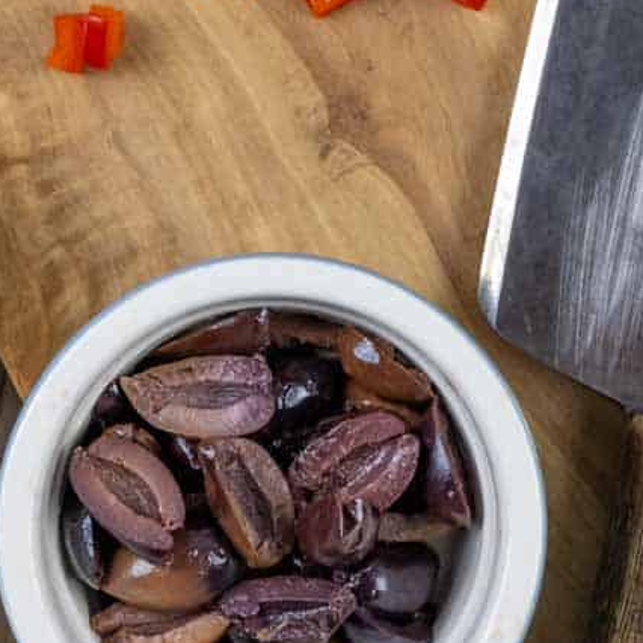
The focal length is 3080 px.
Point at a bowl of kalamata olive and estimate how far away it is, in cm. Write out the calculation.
Location: (270, 529)
Endpoints: (8, 619), (533, 438)
Span in pixels = sqrt((533 - 8)^2 + (619 - 438)^2) = 555 px
Real span: about 9.2 cm
Depth = focal length * real span / span in pixels = 3080 * 9.2 / 555 = 51.1 cm
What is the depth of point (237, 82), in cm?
56.1
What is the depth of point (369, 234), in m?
0.560
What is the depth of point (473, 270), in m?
0.559
